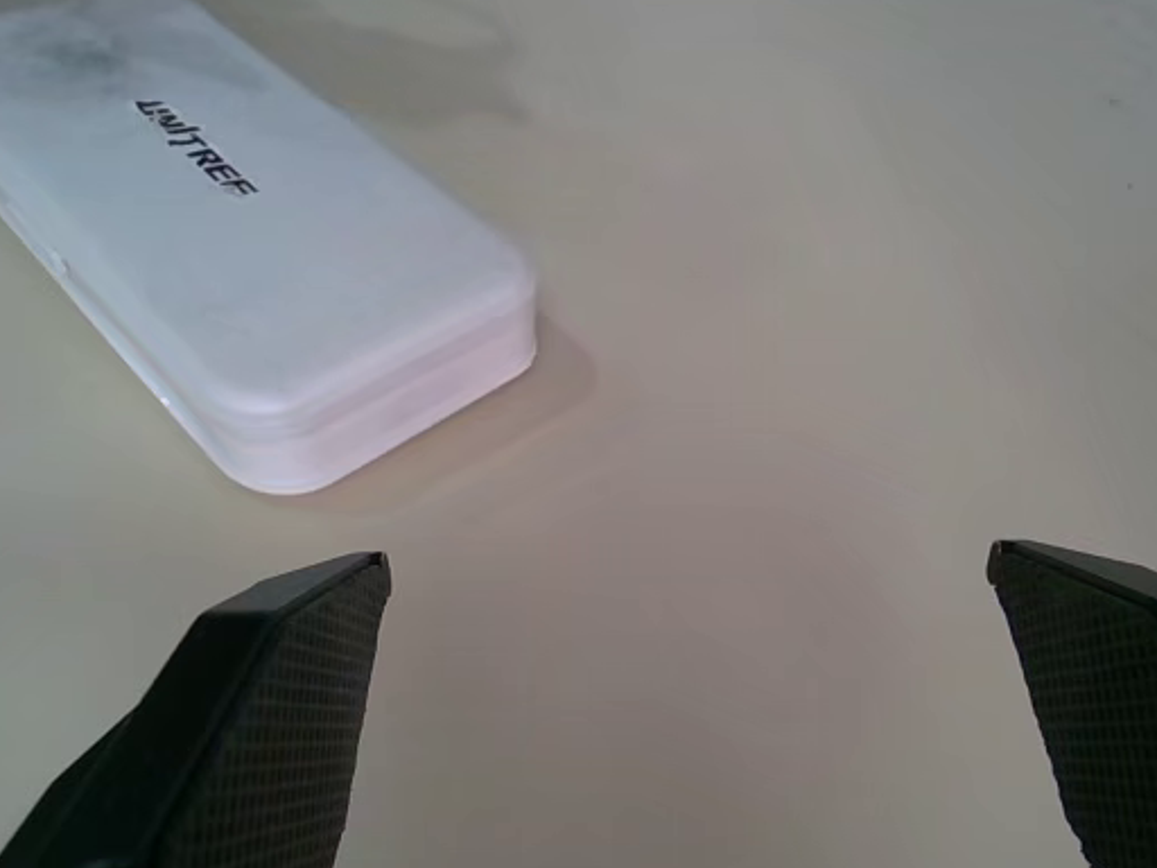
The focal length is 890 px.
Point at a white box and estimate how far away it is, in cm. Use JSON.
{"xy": [301, 294], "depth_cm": 17.9}
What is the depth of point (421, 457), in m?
0.206
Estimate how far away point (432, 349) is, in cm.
18.3
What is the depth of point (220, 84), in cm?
21.9
